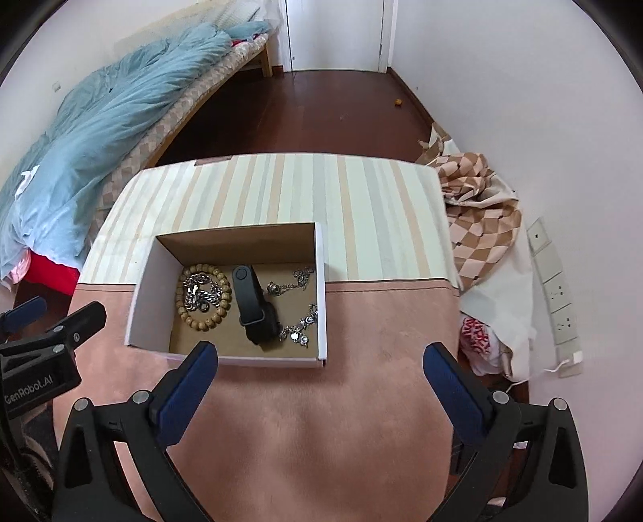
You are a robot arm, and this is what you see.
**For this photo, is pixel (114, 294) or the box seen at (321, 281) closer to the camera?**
The box seen at (321, 281)

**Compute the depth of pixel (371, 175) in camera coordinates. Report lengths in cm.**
34.7 cm

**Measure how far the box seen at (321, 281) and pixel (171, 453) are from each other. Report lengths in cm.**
25.3 cm

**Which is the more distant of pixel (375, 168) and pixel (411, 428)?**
Pixel (375, 168)

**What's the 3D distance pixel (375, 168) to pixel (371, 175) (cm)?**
1.9 cm

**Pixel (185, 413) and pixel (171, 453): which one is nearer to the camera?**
Pixel (185, 413)

